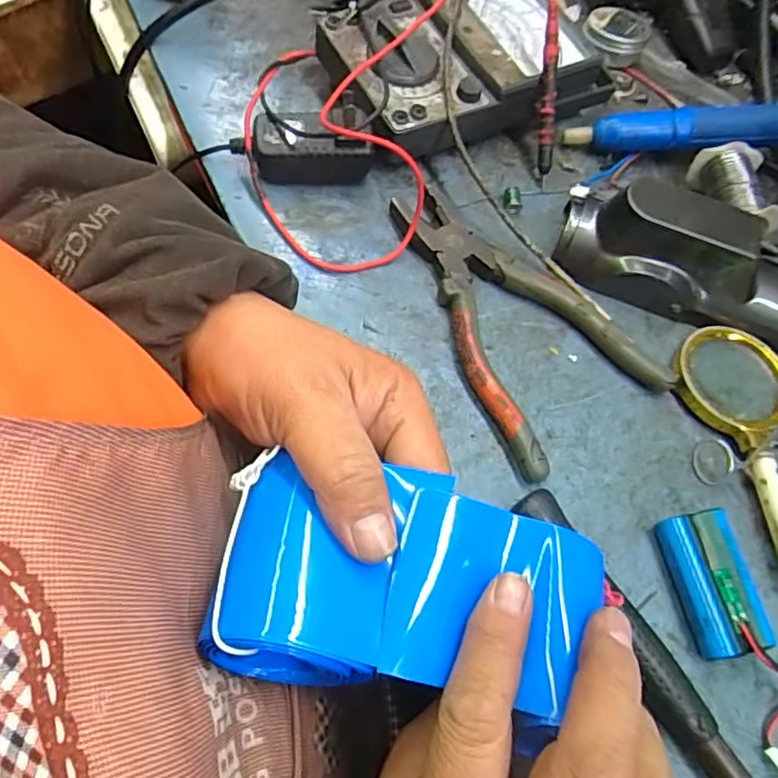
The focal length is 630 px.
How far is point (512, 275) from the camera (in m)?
0.362
